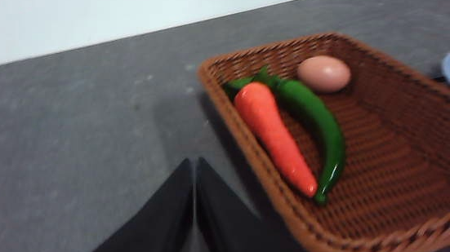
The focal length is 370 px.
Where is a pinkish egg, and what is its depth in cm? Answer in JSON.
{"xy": [323, 72], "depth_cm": 42.6}
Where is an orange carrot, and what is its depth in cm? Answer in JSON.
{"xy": [275, 131], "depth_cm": 34.3}
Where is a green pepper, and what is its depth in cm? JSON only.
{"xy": [318, 125], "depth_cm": 35.2}
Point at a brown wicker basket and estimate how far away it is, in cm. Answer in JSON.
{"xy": [385, 152], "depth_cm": 34.5}
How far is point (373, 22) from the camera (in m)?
0.649
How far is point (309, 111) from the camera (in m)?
0.370
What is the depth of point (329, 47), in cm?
47.1
